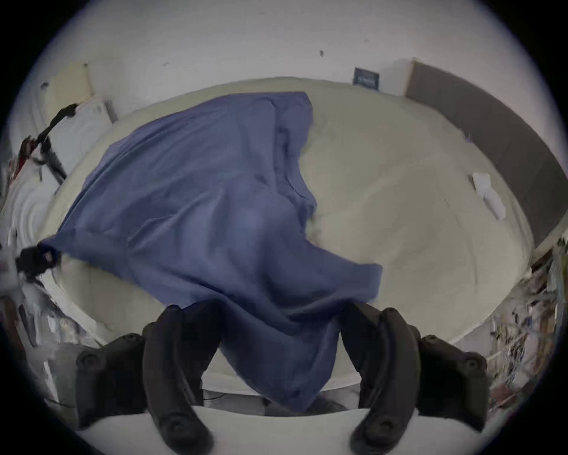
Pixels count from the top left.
The camera sees the spot at pixel (413,312) at a depth of 4.1 inches.
The distance from the camera to the spot at pixel (390,208) is 6.4 inches.
The z-distance from the camera to the spot at pixel (213,269) is 6.1 inches.
From where the picture was taken, the spot at pixel (401,152) is about 9.1 inches away.
